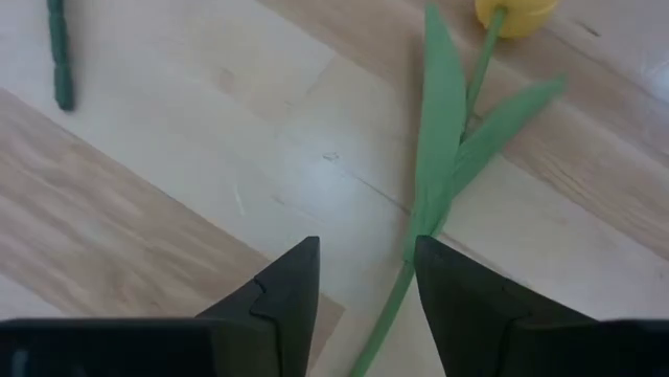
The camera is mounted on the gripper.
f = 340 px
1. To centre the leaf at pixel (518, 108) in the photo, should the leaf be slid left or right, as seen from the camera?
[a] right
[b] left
[b]
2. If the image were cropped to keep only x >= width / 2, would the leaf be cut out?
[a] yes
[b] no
[b]
